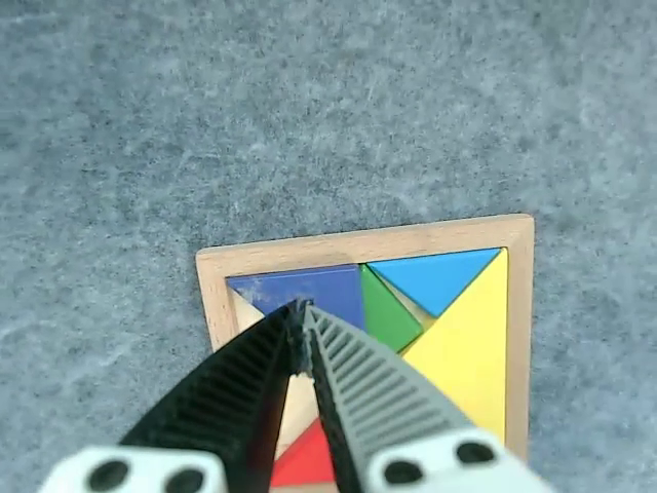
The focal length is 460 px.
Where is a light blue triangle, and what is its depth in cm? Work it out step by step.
Location: (432, 279)
Opposite edges: (434, 254), (440, 314)
Size in the image = √((440 - 434)² + (314 - 254)²) = 60 px
Real size ≈ 2.3 cm
Depth = focal length × real size / size in the image = 460 × 2.3 / 60 = 17.6 cm
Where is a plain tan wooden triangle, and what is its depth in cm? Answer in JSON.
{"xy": [300, 411], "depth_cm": 19.0}
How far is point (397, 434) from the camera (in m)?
0.08
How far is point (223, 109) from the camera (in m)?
0.16
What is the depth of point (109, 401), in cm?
18.8
